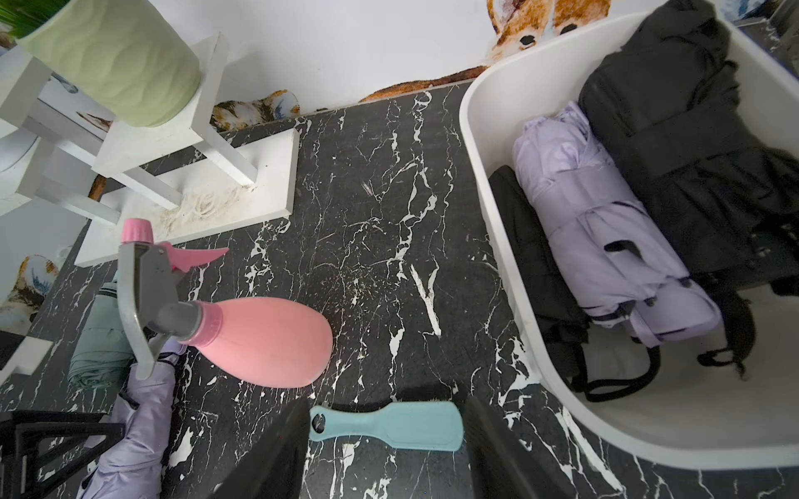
> To stack the blue brush near [390, 425] on top of the pink spray bottle near [259, 341], which way across the picture must the blue brush near [390, 425] be moved, right or left?
A. right B. left
B
> If the pink spray bottle near [259, 341] is tapped gently on its left side as the camera sees it, so it shifts a bit, are the blue brush near [390, 425] and the pink spray bottle near [259, 341] further apart or closer together afterwards?
A. closer together B. further apart
A
> If the image is read out row by row starting from the top, is the pink spray bottle near [259, 341] reached after the blue brush near [390, 425]?
A. yes B. no
B
